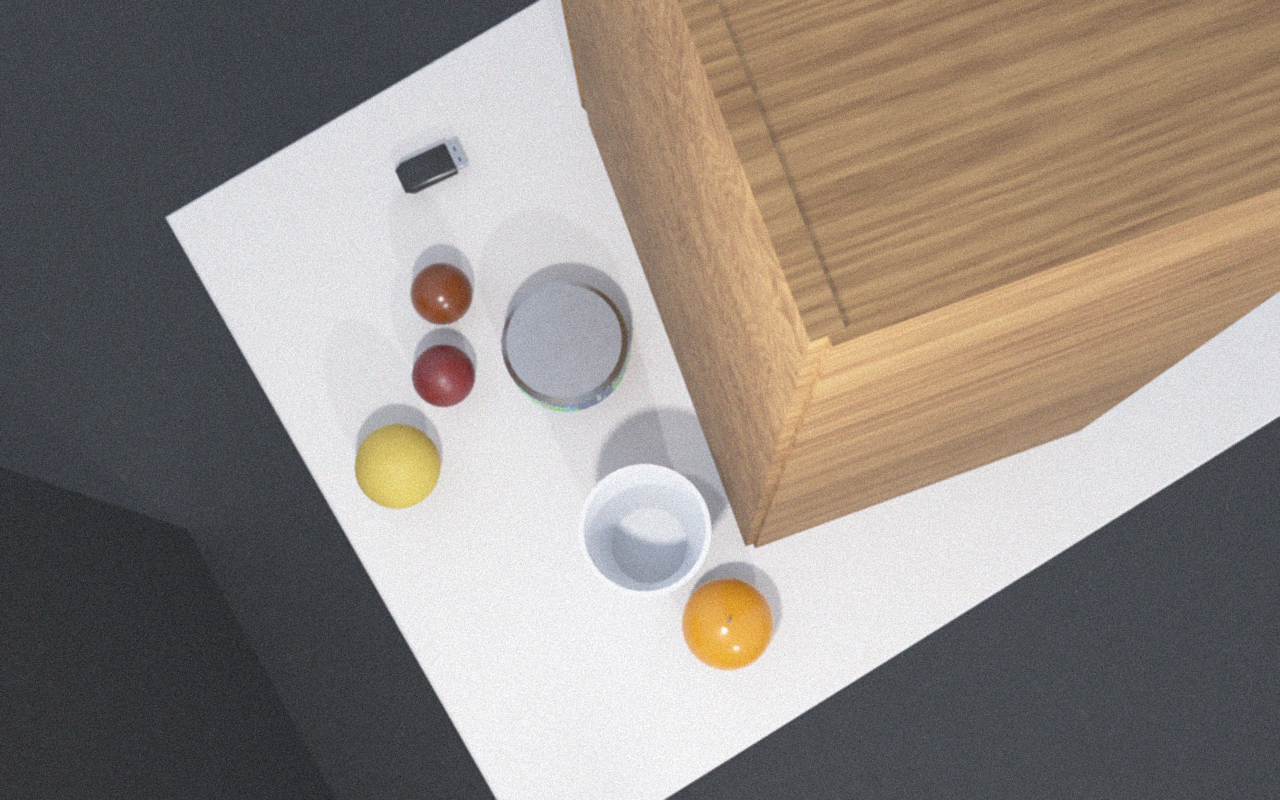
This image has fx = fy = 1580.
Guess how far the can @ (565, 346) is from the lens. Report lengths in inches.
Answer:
I'd estimate 41.2 in.
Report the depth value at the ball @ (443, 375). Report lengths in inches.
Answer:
Roughly 40.9 in from the viewpoint.
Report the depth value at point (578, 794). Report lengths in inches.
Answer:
That's 40.5 in.
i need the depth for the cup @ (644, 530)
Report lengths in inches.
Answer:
The camera is 41.5 in from the cup @ (644, 530).
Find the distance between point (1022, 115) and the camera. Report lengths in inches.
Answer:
18.1 in or so.
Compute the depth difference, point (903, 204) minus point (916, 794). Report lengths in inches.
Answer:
My estimate is -53.4 in.
